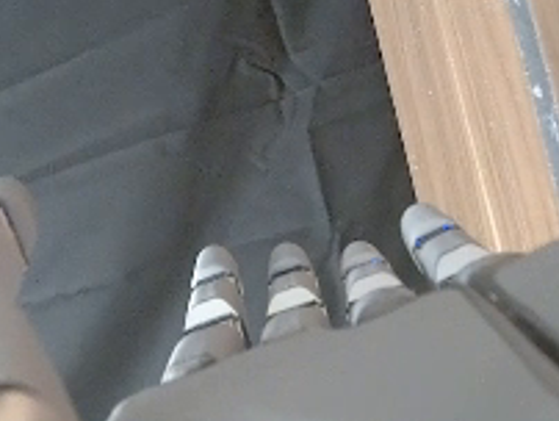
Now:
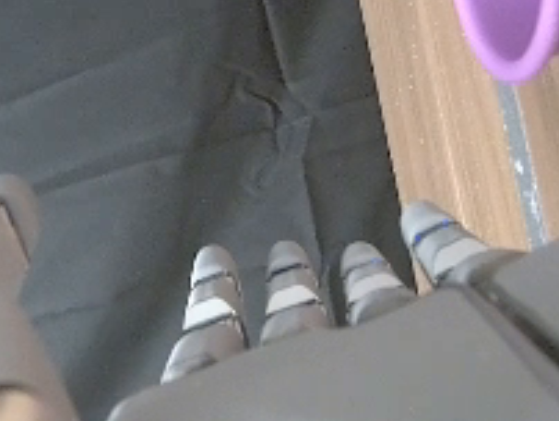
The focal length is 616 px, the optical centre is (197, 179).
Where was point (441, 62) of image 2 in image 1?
[450, 4]
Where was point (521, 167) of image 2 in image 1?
[539, 90]
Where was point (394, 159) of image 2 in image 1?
[401, 122]
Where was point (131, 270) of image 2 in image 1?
[139, 248]
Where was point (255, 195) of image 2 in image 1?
[262, 167]
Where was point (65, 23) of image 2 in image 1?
[64, 4]
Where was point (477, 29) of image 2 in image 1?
out of view
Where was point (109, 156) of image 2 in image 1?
[113, 135]
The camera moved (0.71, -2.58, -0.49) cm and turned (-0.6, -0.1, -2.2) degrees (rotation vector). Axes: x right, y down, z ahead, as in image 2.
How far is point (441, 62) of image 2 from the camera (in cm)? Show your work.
In image 1: (450, 4)
Lens distortion: small, but non-square pixels can throw off triangulation
Estimated depth ~ 33.6 cm
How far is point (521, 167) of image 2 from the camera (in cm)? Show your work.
In image 1: (539, 90)
Lens distortion: small, but non-square pixels can throw off triangulation
Estimated depth ~ 25.8 cm
